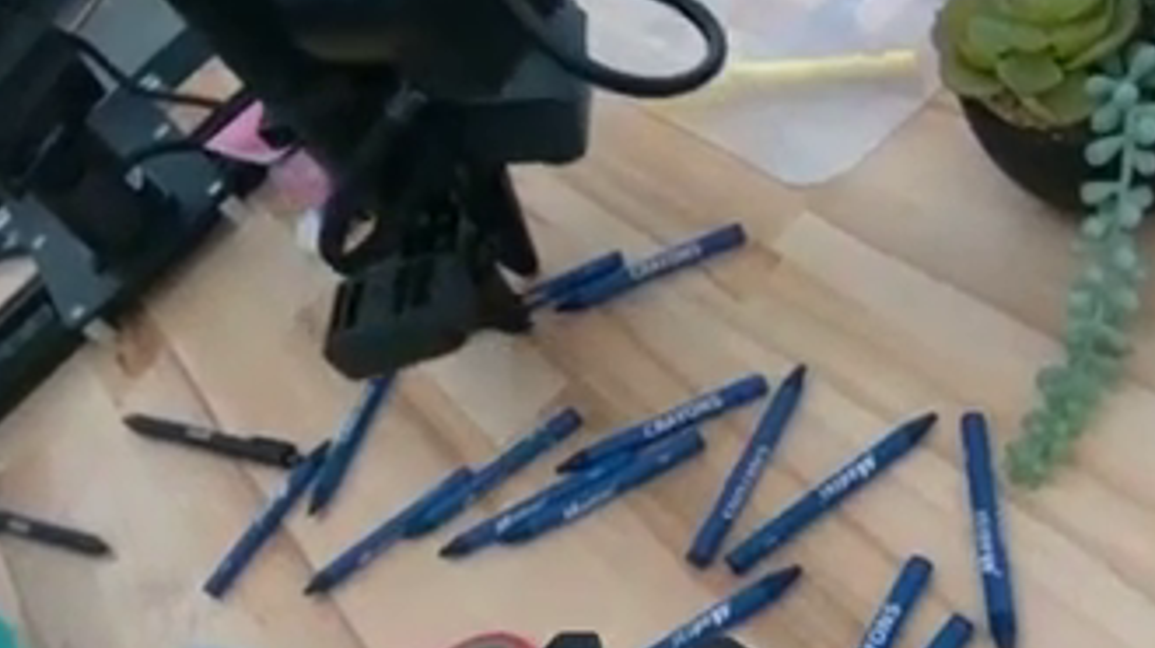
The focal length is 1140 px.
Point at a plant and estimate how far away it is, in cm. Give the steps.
Position in the image: (1041, 19)
Endpoints: (940, 48), (1135, 30)
Apparent span = √((1135 - 940)² + (48 - 30)²) = 196 px
True span ≈ 5.8 cm
Depth = focal length × true span / apparent span = 1140 × 5.8 / 196 = 33.7 cm
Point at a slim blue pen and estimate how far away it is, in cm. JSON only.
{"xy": [281, 506], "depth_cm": 51.4}
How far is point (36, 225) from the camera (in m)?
0.72
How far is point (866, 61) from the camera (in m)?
0.49
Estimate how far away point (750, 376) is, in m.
0.43
